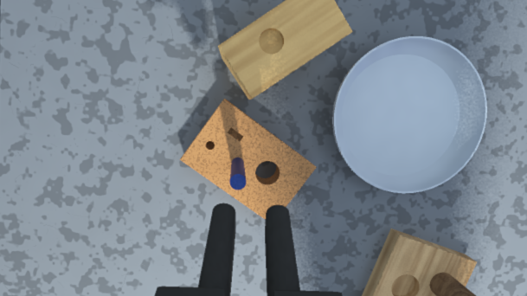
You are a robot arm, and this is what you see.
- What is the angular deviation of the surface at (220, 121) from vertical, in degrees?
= 90
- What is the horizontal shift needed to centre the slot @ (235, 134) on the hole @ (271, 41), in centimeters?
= 6
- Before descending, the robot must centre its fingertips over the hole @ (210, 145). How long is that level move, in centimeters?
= 3
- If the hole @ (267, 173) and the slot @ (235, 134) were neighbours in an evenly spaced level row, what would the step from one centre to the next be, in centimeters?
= 4
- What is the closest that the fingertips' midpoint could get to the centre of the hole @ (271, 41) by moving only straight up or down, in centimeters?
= 9
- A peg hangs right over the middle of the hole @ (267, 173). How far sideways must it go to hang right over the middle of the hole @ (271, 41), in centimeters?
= 9
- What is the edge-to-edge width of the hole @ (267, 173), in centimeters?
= 2
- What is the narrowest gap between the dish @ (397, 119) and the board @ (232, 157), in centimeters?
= 2
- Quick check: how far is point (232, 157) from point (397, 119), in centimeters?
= 13
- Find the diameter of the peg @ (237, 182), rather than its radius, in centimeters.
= 1
